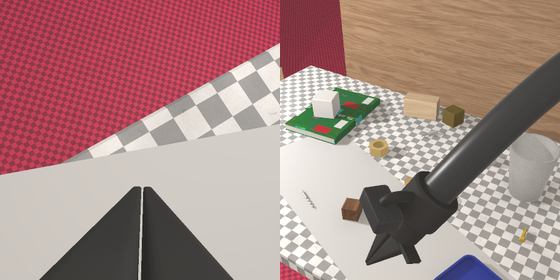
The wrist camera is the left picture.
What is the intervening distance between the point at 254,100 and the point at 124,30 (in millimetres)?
981

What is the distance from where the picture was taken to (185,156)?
175mm

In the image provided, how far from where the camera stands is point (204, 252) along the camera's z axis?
0.255ft

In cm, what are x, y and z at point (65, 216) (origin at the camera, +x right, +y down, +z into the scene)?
(-3.7, 3.9, 15.3)

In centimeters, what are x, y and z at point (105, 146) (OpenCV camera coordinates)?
(-1.9, 0.4, 16.7)

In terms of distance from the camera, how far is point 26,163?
90.6cm

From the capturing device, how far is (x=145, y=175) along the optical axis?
167mm

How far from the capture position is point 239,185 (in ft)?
0.584

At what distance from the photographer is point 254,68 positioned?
203 millimetres

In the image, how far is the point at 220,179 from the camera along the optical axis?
17.6 centimetres

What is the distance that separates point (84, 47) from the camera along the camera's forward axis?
3.420ft

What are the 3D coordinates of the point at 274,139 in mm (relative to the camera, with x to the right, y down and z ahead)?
(86, -1, 191)

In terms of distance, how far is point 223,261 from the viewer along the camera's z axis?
164 millimetres
